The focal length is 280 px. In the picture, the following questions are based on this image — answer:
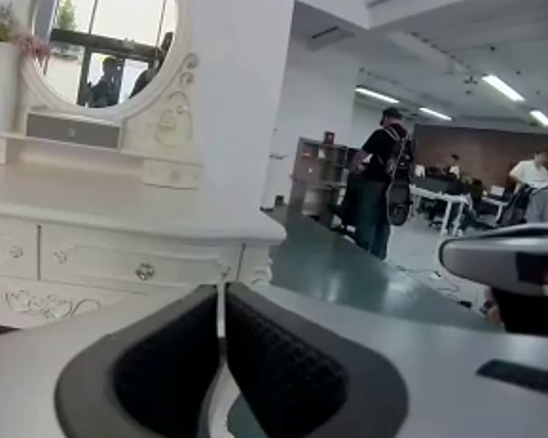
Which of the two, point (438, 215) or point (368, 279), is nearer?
point (368, 279)

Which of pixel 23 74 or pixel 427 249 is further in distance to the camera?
pixel 427 249

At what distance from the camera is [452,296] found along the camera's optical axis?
2909mm

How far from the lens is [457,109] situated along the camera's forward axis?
501.8 cm

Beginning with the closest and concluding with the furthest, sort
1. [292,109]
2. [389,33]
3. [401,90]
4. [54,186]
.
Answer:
[54,186] → [389,33] → [292,109] → [401,90]

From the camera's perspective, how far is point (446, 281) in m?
3.169

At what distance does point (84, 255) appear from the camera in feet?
1.512

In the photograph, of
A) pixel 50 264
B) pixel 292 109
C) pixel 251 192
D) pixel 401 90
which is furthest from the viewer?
pixel 401 90

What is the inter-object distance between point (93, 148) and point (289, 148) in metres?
3.471

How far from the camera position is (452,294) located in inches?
115.62

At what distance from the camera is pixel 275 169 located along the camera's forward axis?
151.42 inches

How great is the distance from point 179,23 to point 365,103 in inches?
172.79

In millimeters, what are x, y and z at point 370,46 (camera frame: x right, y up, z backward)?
(1377, 2221, -3348)

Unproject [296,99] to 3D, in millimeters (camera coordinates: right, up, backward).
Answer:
(351, 1630, -3738)

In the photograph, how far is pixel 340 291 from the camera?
79.63 inches

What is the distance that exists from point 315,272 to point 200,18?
189.8cm

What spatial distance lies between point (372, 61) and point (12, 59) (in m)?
4.624

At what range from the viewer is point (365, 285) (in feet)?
7.182

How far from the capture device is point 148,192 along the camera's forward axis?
670 millimetres

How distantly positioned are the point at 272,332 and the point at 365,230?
10.680 feet

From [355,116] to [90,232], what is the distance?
4652mm

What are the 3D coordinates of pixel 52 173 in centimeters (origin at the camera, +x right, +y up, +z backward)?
(-56.9, 9.5, -59.9)

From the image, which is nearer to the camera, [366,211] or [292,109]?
[366,211]
